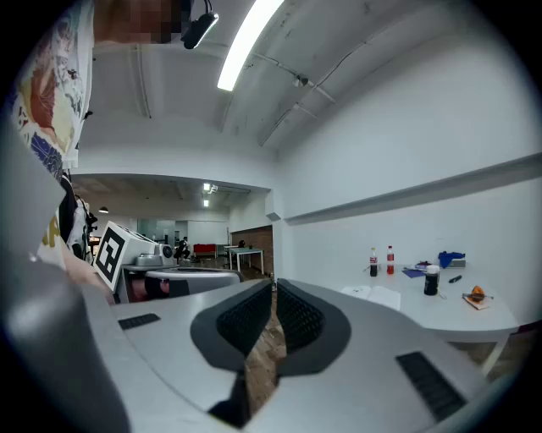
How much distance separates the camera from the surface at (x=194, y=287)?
0.11 m
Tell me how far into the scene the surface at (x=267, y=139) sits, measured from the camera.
2.53 m
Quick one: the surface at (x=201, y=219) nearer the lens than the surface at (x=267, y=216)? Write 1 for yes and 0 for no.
0
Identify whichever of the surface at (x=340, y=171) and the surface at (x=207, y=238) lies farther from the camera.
The surface at (x=207, y=238)
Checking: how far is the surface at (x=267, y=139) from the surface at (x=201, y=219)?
4.76 m
